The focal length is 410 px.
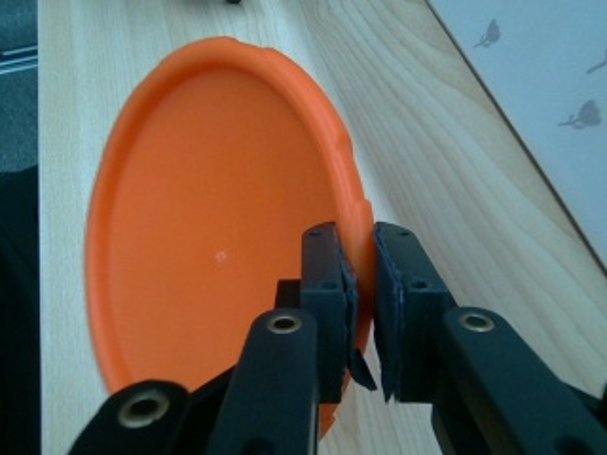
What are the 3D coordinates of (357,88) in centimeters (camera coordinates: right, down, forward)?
(3.3, -8.5, 24.9)

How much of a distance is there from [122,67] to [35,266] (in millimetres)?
134

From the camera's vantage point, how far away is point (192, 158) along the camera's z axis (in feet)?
0.61

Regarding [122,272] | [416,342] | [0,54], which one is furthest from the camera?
[0,54]

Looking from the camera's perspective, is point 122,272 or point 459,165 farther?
point 459,165

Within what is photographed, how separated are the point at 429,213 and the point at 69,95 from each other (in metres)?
0.23

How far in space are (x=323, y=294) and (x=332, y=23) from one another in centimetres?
25.2

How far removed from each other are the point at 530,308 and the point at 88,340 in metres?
0.20

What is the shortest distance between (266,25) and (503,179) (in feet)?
0.61

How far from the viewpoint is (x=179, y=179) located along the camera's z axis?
19.0 centimetres

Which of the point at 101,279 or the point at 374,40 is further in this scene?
the point at 374,40

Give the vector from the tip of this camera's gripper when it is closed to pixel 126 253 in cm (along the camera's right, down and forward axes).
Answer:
(-9.7, 0.6, 8.4)

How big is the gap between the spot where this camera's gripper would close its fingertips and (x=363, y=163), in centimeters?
12.0

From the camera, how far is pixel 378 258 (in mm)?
92

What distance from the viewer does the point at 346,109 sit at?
242 mm

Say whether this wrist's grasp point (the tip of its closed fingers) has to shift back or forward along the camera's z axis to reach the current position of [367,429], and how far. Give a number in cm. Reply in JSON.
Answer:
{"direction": "forward", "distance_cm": 5.4}

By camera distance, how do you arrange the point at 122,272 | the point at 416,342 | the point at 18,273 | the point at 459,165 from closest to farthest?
1. the point at 416,342
2. the point at 122,272
3. the point at 459,165
4. the point at 18,273

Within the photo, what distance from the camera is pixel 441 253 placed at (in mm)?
198

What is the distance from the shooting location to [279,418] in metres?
0.05

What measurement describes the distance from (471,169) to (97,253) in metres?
0.19

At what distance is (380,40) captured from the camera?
267 millimetres

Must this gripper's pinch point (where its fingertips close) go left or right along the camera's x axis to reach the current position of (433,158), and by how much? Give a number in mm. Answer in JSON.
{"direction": "right", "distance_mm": 58}

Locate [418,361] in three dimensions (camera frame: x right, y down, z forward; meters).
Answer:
(0.021, 0.025, 0.075)

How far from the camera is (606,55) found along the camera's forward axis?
0.517 ft

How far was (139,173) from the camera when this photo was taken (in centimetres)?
19.8

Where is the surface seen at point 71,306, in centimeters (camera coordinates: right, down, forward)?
(-11.0, 3.7, 19.9)

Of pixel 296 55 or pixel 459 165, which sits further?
pixel 296 55
